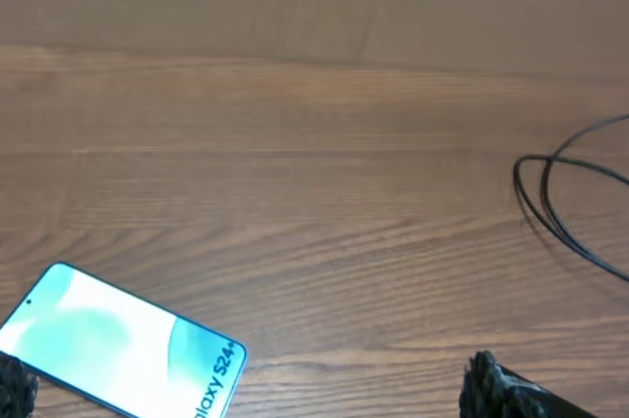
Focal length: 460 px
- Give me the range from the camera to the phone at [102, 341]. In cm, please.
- Somewhere near 30.7 cm.
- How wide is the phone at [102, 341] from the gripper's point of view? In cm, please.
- The phone at [102, 341]: about 7.2 cm.
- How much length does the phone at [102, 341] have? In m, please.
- I make the phone at [102, 341] about 0.156 m.
